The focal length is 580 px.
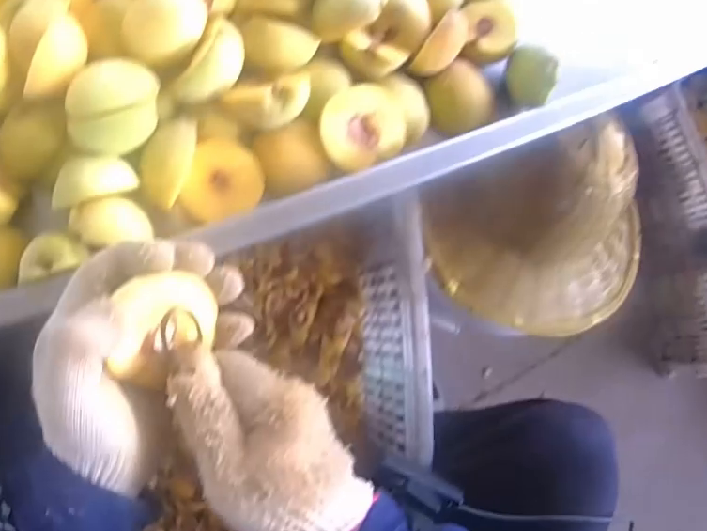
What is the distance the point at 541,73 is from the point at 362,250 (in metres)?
0.348

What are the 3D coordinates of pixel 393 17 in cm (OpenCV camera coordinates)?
(4.1, -20.3, 45.4)

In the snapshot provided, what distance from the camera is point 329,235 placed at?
0.711 meters

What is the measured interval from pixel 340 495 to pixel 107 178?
254 mm

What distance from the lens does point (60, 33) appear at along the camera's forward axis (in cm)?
34.1

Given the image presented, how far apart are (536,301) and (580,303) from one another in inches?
2.54

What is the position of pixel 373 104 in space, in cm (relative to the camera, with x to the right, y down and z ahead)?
(1.8, -12.1, 43.3)

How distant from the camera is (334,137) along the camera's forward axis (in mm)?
423

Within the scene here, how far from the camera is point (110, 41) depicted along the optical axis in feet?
1.233

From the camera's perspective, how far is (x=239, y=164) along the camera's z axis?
0.420 metres

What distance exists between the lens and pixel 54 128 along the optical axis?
14.46 inches

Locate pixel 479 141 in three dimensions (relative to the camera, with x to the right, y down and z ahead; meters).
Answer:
(0.104, -0.094, 0.450)

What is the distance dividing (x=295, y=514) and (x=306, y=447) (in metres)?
0.038

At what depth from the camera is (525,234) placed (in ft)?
2.006

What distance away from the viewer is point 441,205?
1.971ft

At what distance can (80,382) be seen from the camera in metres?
0.253
